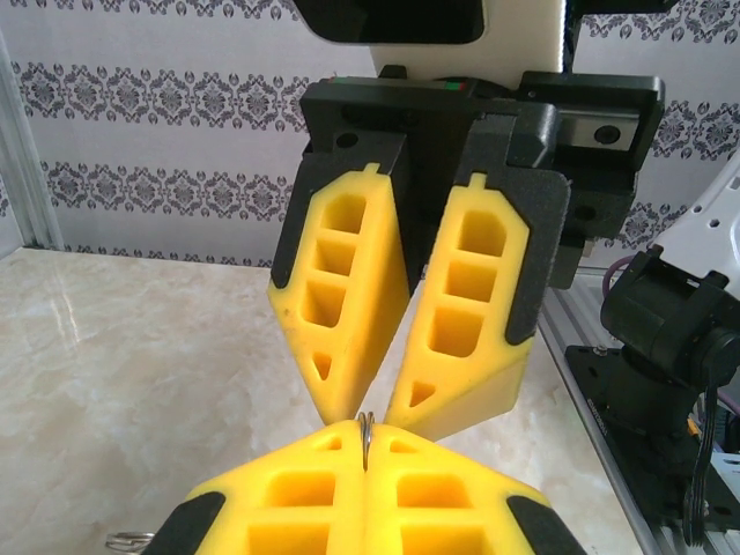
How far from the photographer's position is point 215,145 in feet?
2.079

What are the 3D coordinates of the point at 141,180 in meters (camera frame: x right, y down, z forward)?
(-0.326, -0.148, 0.667)

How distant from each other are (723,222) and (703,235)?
0.013m

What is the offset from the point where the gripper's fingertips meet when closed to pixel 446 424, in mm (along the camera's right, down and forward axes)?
(18, -2, 9)

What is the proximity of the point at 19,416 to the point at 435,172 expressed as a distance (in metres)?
0.416

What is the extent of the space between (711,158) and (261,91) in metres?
0.596

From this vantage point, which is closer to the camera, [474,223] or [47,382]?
[474,223]

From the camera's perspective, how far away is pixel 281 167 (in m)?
0.640

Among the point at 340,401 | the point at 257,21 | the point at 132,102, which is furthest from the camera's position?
the point at 132,102

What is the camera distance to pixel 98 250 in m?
0.726

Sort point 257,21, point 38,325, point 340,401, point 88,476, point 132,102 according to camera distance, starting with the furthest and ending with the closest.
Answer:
point 132,102 → point 257,21 → point 38,325 → point 88,476 → point 340,401

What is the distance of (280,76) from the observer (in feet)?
1.919

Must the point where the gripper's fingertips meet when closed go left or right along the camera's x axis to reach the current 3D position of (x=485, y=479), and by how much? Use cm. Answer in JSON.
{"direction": "right", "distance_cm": 1.8}

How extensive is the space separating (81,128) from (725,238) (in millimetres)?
748

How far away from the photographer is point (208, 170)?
2.138 ft

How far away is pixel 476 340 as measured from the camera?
0.103 meters

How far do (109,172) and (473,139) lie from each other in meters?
0.696

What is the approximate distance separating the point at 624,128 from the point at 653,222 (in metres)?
0.623

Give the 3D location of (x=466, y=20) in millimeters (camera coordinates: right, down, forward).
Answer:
(23, -58, 100)

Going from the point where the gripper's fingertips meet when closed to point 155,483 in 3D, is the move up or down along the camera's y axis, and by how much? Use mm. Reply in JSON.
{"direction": "down", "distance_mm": 112}

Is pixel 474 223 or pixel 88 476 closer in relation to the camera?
pixel 474 223

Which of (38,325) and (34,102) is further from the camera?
(34,102)

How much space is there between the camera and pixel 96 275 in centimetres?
58.8

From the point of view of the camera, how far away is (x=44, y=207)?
0.691 m

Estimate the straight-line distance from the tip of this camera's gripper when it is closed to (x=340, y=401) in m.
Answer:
0.015

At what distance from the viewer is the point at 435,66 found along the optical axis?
0.406 ft

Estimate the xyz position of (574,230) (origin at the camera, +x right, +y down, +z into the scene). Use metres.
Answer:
(0.064, -0.015, 0.137)
